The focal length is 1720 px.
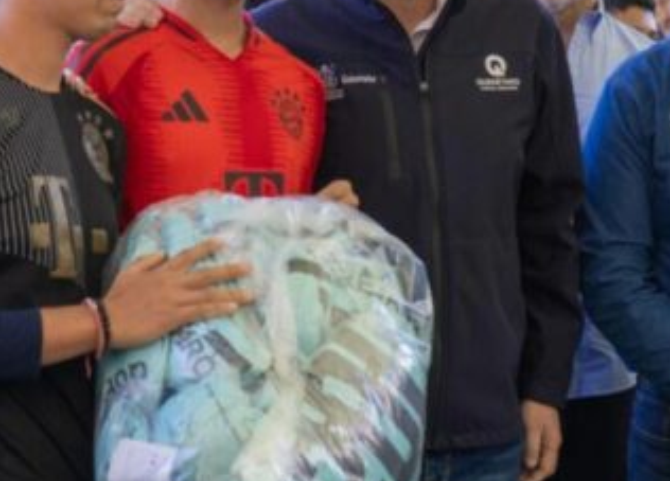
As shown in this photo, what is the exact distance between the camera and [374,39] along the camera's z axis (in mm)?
3248

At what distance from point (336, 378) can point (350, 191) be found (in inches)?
21.9

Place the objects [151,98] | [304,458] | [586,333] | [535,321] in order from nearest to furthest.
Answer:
[304,458]
[151,98]
[535,321]
[586,333]

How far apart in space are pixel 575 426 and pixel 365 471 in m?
1.71

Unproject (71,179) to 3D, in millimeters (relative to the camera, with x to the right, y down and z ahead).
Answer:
(-382, -89, 2484)

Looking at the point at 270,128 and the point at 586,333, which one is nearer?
the point at 270,128

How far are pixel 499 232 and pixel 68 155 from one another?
103 centimetres

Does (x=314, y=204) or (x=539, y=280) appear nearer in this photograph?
(x=314, y=204)

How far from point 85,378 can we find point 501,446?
3.27 ft

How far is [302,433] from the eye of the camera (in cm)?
231

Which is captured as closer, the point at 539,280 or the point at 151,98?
the point at 151,98

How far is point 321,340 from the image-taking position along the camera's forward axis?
7.94 feet

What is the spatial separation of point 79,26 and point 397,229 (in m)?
0.86

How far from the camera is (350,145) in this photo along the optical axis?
317 cm

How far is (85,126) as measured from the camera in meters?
2.57

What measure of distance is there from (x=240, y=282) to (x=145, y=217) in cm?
20

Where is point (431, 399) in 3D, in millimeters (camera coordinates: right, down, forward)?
(175, 289, 3153)

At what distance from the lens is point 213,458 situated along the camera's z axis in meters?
2.26

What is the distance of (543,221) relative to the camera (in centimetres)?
337

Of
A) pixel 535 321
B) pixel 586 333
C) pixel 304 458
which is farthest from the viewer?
pixel 586 333

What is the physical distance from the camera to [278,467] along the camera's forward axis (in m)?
2.27

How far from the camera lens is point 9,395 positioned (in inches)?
96.0

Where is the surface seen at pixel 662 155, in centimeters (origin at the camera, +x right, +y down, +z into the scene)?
(66, -17, 349)
